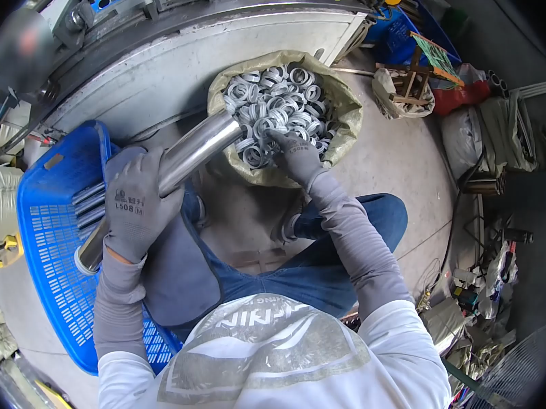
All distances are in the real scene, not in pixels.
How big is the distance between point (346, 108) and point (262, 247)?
615 mm

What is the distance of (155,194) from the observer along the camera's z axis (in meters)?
0.234

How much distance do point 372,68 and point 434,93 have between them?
17.55 inches

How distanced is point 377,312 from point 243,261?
24.78 inches

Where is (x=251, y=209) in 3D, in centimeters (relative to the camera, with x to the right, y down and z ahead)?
(-8.4, 2.1, 82.9)

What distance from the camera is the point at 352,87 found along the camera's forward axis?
3.051 ft

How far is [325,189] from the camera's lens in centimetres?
38.8

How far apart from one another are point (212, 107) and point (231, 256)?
1.888 feet

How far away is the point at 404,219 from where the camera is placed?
0.436 meters

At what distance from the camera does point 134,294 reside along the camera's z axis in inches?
9.73

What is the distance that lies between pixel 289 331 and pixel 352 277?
169mm

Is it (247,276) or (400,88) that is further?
(400,88)

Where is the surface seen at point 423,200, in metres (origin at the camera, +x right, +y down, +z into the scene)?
(0.884, -0.033, 1.002)

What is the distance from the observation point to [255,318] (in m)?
0.307

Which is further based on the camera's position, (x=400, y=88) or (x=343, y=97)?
(x=400, y=88)

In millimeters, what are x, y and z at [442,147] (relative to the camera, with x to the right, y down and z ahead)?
(1132, -390, 1021)

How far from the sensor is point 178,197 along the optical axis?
283 millimetres

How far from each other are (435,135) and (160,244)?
1497mm

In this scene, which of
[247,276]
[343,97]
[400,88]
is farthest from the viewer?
[400,88]

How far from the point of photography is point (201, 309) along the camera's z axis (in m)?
0.353

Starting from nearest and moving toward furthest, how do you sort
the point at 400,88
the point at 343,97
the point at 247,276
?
1. the point at 247,276
2. the point at 343,97
3. the point at 400,88

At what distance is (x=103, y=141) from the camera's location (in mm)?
393
